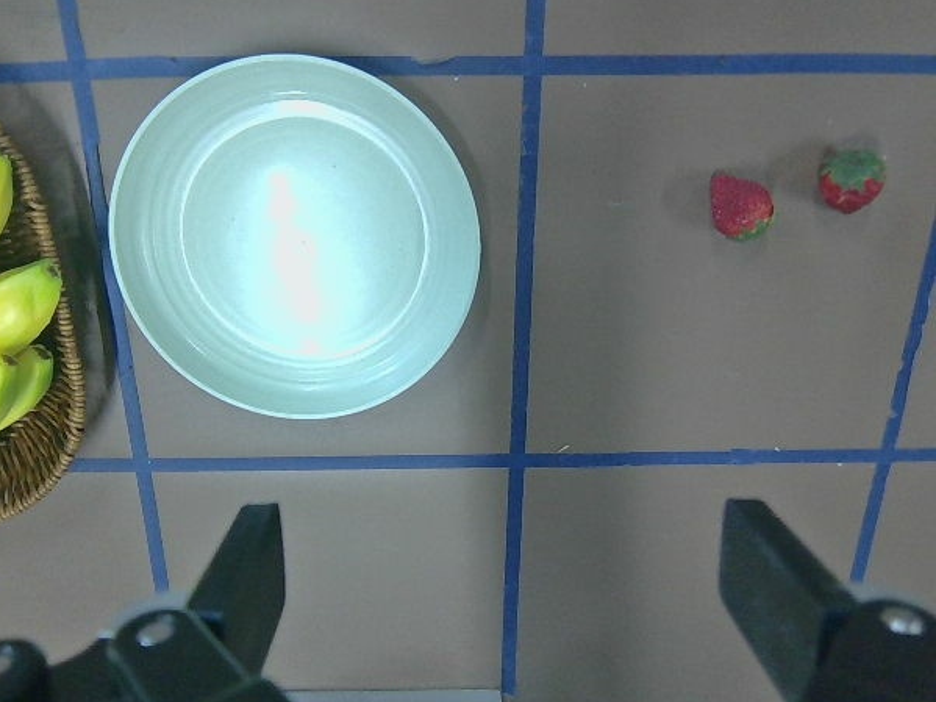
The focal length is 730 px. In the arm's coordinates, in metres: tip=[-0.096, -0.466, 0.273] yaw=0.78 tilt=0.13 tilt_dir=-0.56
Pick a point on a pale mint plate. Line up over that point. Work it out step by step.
Pale mint plate: at (296, 239)
Spot straight below the gripper: (464, 255)
Error right in the image ≈ -0.093 m
Error up in the image ≈ 0.008 m
Image right, in the arm's axes = (cos(yaw), sin(yaw)) = (cos(0.78), sin(0.78)) = (0.711, 0.703)
Image up, in the arm's axes = (-sin(yaw), cos(yaw)) = (-0.703, 0.711)
Move = error right * image right + error up * image up = -0.093 * (0.711, 0.703) + 0.008 * (-0.703, 0.711) = (-0.072, -0.060) m
Goal = tip + move = (-0.096, -0.466) + (-0.072, -0.060) = (-0.168, -0.526) m
Length of the move = sqrt((-0.072)^2 + (-0.060)^2) = 0.094 m
Already lined up (within 0.02 m)? 0.094 >= 0.02, so no
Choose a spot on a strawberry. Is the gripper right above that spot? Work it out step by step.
Strawberry: at (739, 200)
Spot straight below the gripper: (464, 255)
Error right in the image ≈ 0.146 m
Error up in the image ≈ 0.027 m
Image right, in the arm's axes = (cos(yaw), sin(yaw)) = (cos(0.78), sin(0.78)) = (0.711, 0.703)
Image up, in the arm's axes = (-sin(yaw), cos(yaw)) = (-0.703, 0.711)
Move = error right * image right + error up * image up = 0.146 * (0.711, 0.703) + 0.027 * (-0.703, 0.711) = (0.085, 0.122) m
Goal = tip + move = (-0.096, -0.466) + (0.085, 0.122) = (-0.011, -0.344) m
Length of the move = sqrt(0.085^2 + 0.122^2) = 0.149 m
Lined up (within 0.02 m)? 0.149 >= 0.02, so no
